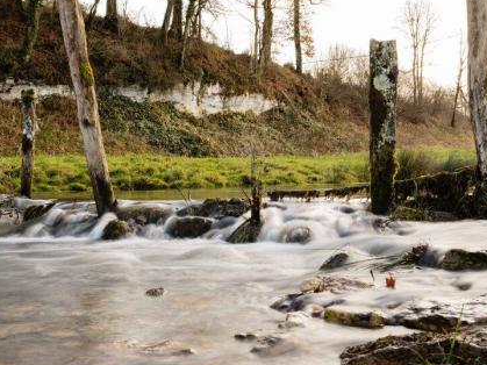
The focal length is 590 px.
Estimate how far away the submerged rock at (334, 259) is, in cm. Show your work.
Edge pixels: (319, 268), (349, 257)
Actual span ≈ 35.7 cm
Span in the image = √((349 − 319)² + (268 − 257)²) = 32 px
Distance from the camera = focal length × actual span ÷ span in the image = 590 × 35.7 ÷ 32 = 658.2 cm
